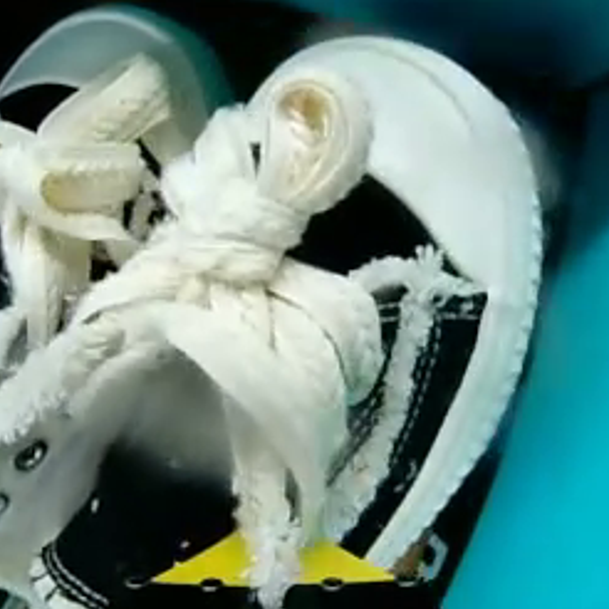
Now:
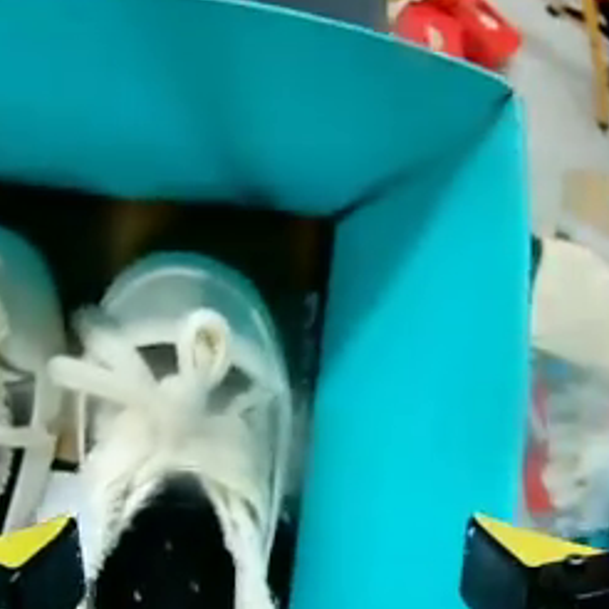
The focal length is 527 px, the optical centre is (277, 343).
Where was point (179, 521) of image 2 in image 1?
moved
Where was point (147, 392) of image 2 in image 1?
moved
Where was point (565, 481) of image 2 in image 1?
out of view
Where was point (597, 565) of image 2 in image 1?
on the gripper
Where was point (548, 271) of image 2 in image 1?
out of view
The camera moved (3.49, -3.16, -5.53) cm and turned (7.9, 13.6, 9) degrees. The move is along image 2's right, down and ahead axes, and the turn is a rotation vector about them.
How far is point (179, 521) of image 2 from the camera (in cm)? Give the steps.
Same point in image 1: it moved, so can't triangulate
Estimated depth: about 17.7 cm
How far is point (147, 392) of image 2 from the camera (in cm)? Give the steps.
Same point in image 1: it moved, so can't triangulate
Estimated depth: about 17.7 cm
